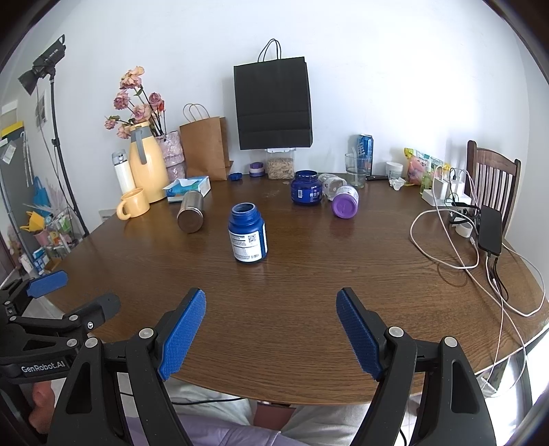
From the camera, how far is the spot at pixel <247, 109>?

approximately 62.7 centimetres

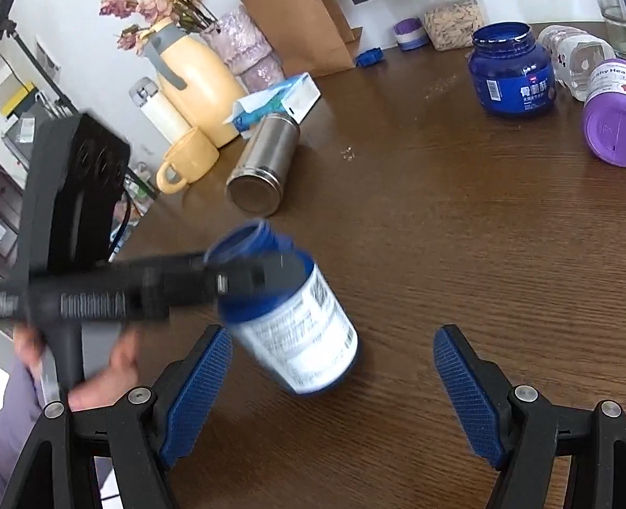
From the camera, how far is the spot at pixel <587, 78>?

approximately 18.6 centimetres

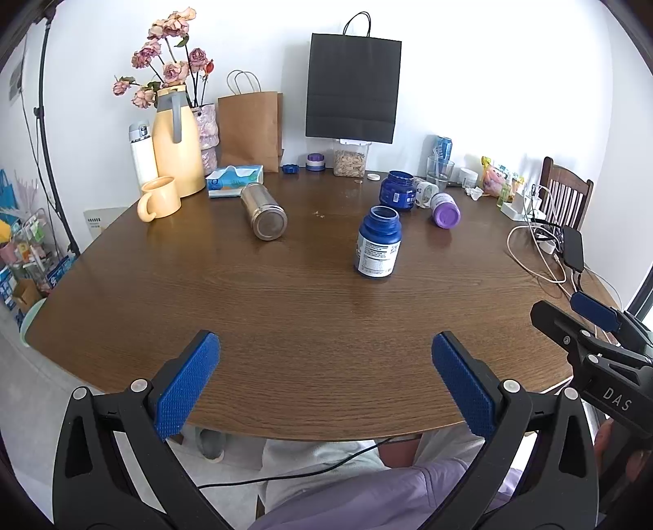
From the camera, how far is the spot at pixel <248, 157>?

approximately 72.5 centimetres

